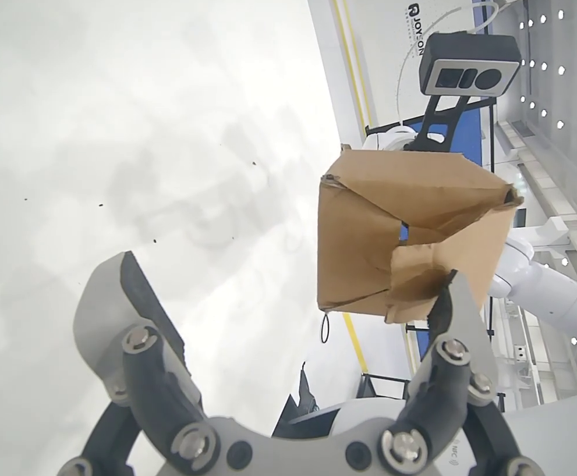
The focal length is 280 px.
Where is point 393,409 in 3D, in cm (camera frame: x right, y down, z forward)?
(19.4, 31.9, 47.8)

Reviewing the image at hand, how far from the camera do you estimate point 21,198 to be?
177 mm

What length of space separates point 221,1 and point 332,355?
196.5 cm

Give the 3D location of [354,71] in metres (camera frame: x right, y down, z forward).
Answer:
(0.626, -1.568, 2.672)

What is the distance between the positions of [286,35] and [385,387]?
9.320 feet

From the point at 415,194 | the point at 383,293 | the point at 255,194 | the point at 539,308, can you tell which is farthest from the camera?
the point at 539,308

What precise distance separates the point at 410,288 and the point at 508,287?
1.565 feet

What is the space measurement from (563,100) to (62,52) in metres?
7.35

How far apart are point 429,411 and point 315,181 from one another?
51.3 centimetres

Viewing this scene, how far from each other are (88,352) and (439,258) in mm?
128

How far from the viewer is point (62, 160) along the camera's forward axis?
200 mm

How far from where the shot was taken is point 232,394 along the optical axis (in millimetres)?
322

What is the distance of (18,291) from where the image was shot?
0.17 metres

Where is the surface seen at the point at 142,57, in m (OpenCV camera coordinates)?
(-0.131, -0.163, 0.260)

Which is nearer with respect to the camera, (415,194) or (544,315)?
(415,194)

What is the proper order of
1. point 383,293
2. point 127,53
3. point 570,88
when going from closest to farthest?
1. point 383,293
2. point 127,53
3. point 570,88

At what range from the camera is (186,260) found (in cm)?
28.3

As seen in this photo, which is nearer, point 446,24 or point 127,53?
point 127,53

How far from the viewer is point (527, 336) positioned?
13.672ft

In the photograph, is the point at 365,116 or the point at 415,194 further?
the point at 365,116

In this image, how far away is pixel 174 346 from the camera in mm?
85

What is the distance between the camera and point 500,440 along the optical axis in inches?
2.39

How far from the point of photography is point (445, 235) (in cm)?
12.6
